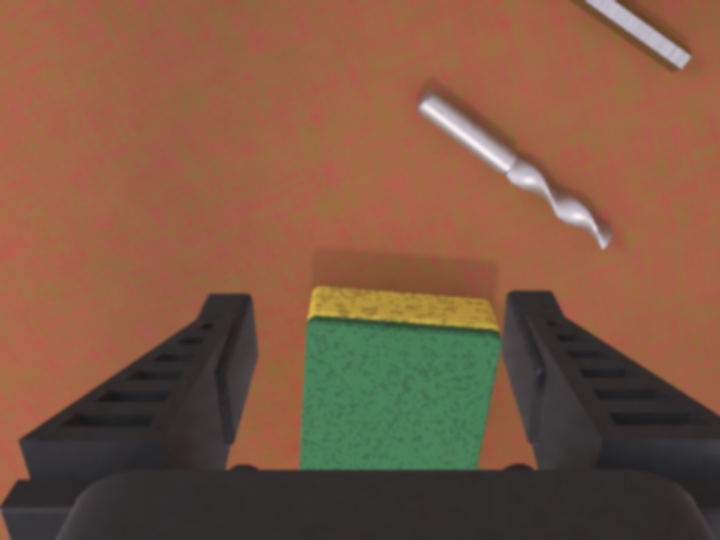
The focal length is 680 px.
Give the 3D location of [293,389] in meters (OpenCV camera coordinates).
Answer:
(-0.029, 0.052, 0.293)

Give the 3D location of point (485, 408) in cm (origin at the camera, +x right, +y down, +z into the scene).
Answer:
(4.8, 5.3, 25.9)

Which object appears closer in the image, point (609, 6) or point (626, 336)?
point (609, 6)

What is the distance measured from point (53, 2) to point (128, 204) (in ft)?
0.241

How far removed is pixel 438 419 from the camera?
261mm

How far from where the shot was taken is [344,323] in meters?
0.245

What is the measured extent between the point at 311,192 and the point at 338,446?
100mm

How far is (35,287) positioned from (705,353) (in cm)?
27.6

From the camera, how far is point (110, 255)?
267 millimetres

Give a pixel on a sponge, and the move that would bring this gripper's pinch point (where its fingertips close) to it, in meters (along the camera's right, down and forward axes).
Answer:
(396, 380), offset (0.010, 0.029, 0.108)

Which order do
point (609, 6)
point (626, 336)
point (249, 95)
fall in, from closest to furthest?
point (609, 6) < point (249, 95) < point (626, 336)

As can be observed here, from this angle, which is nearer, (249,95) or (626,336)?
(249,95)

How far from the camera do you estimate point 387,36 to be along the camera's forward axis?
0.755ft

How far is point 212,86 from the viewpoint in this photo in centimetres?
23.8

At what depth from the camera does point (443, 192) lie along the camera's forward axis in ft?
0.832

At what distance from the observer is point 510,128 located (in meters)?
0.243

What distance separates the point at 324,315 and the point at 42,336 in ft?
0.413

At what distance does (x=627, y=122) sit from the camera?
0.241 m
